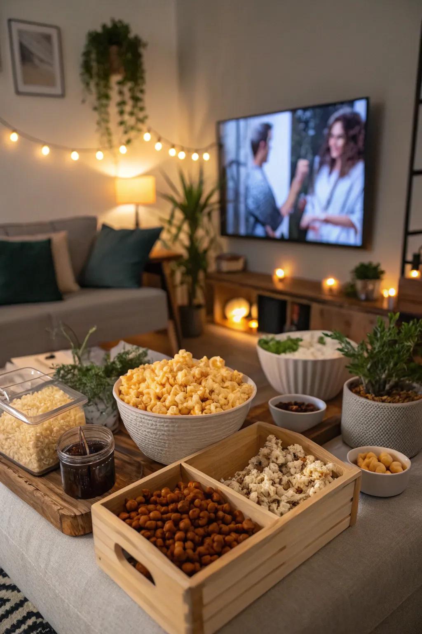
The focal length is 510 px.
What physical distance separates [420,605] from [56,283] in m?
2.66

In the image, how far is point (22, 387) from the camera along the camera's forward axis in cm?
124

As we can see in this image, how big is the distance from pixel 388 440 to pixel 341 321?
6.41ft

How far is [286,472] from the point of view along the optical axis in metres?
1.07

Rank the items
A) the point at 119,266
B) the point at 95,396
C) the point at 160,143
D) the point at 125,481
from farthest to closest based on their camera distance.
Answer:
1. the point at 160,143
2. the point at 119,266
3. the point at 95,396
4. the point at 125,481

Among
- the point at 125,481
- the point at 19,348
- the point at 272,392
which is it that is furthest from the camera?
the point at 19,348

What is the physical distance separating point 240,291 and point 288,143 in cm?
117

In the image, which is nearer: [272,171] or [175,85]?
[272,171]

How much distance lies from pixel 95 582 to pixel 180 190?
4.00 m

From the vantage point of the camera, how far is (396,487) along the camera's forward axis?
3.62 feet

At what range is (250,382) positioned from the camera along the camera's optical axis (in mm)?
1211

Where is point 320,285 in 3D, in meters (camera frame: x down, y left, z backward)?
(-0.22, -0.76, -3.57)

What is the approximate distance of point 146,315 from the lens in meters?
3.33

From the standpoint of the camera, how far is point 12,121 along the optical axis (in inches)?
144

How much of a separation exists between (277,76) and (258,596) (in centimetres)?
354

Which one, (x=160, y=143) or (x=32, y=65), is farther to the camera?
(x=160, y=143)

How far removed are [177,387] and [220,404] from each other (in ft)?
0.32

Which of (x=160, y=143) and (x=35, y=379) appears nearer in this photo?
(x=35, y=379)

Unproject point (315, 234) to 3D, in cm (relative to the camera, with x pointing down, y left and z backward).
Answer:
(-58, -73, -357)

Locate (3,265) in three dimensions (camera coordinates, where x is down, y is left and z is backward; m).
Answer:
(-0.30, 1.22, -3.00)

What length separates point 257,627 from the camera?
0.79 meters

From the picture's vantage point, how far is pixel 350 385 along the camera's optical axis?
1.36 meters

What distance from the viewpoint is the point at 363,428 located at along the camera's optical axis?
1.25 metres
